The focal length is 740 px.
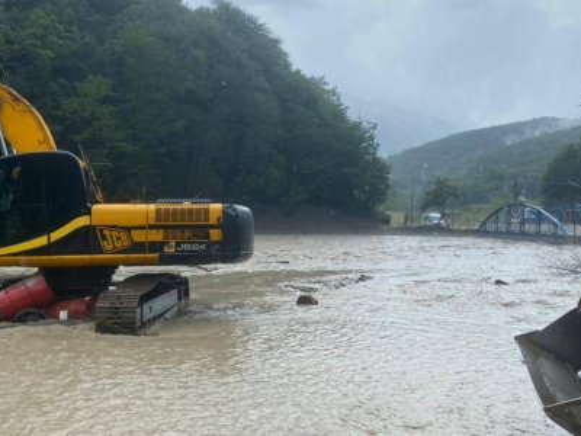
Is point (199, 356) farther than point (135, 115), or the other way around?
point (135, 115)

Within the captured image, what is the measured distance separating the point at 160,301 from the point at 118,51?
44638 mm

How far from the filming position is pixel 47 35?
45334 mm

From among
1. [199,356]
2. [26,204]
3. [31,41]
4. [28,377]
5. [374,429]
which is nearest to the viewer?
[374,429]

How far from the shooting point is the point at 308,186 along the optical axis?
2662 inches

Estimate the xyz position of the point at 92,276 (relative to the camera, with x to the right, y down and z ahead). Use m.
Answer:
(-2.87, 0.85, 10.80)

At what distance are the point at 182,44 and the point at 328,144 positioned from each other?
19.7 metres

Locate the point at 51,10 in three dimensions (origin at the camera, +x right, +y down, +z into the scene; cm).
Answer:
(-1544, -1339, 4839)

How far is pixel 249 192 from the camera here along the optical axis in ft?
197

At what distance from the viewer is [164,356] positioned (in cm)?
780

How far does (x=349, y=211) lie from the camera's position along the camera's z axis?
70.3 m

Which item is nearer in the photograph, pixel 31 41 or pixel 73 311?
pixel 73 311

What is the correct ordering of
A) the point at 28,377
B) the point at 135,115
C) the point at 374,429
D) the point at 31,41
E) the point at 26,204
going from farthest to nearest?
the point at 135,115, the point at 31,41, the point at 26,204, the point at 28,377, the point at 374,429

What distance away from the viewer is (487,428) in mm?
5457

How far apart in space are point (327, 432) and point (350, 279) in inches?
514

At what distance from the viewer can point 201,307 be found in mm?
12738

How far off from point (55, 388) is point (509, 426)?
3674mm

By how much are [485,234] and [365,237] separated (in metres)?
11.5

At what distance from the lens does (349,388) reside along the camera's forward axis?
654 centimetres

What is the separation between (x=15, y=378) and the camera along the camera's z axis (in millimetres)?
6575

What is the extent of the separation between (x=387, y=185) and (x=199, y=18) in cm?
2561

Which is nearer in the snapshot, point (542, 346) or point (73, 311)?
point (542, 346)

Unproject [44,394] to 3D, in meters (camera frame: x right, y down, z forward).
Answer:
(-1.98, 1.42, 6.04)
